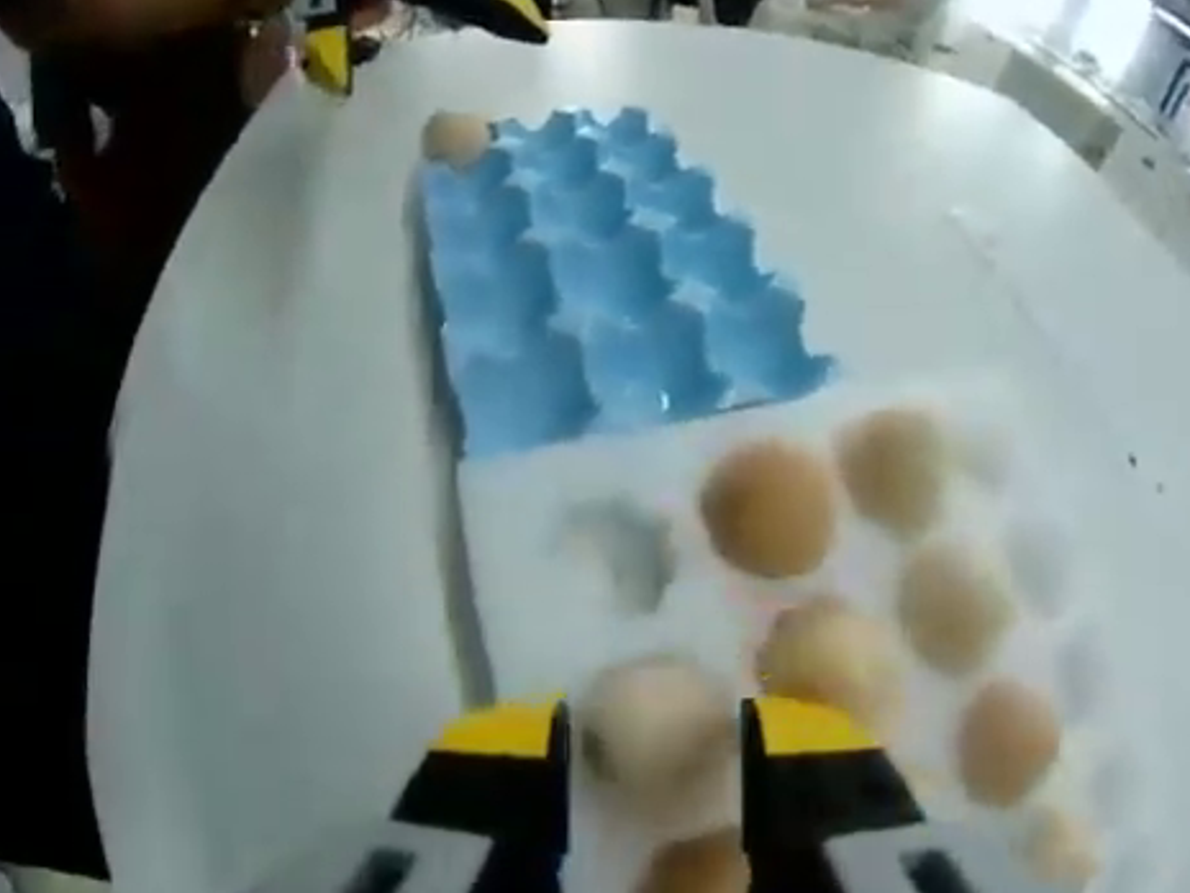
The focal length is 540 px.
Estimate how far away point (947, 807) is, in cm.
11.5
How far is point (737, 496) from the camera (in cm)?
15.6
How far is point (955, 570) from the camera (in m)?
0.149
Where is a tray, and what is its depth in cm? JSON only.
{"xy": [606, 301], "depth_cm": 20.8}
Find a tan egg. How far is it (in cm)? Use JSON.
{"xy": [770, 493], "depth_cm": 15.4}
